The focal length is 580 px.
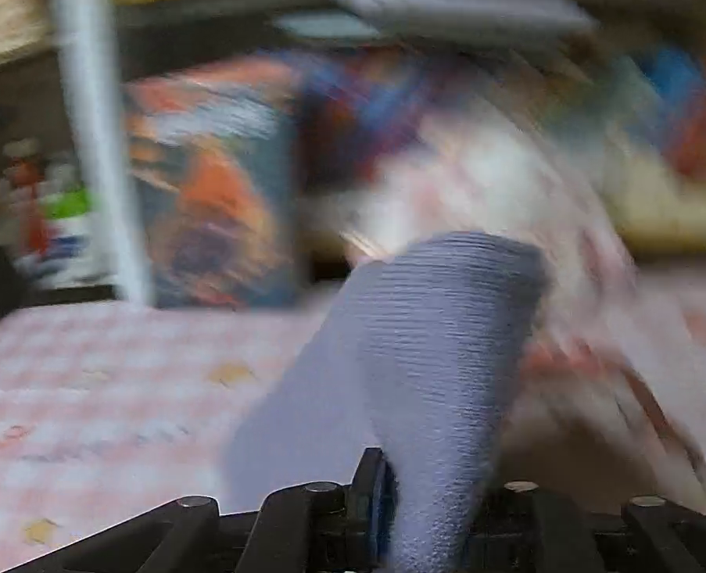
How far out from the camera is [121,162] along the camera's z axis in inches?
21.90

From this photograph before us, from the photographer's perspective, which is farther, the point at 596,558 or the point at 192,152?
the point at 192,152

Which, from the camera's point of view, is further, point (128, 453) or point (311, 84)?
point (311, 84)

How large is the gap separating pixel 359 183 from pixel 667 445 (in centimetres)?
41.9

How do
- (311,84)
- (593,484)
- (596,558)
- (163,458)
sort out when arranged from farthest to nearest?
(311,84)
(163,458)
(593,484)
(596,558)

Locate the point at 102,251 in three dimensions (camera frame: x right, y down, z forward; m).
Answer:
(-0.309, -0.046, 0.673)

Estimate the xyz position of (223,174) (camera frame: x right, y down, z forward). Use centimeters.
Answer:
(-12.0, -10.3, 52.7)

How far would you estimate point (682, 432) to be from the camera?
1.056ft

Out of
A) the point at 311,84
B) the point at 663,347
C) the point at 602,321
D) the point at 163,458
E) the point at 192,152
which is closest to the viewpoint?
the point at 163,458

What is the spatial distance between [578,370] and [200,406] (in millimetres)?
281

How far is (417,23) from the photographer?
512 millimetres

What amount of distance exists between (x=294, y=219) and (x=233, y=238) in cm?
6.0

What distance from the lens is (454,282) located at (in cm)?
14.2

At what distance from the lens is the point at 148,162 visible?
54.8 cm

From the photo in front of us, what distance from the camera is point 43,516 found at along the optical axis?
1.046 ft

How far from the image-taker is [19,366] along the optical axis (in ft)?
1.654

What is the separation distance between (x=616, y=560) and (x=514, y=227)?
1.296ft

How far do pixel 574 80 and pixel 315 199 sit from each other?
302 mm

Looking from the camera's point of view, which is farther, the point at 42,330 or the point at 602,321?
the point at 42,330

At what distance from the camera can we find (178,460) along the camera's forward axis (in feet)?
1.188

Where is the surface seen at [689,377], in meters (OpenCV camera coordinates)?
(0.246, 0.065, 0.375)

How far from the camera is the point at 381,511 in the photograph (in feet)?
0.354

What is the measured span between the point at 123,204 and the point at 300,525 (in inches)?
21.72
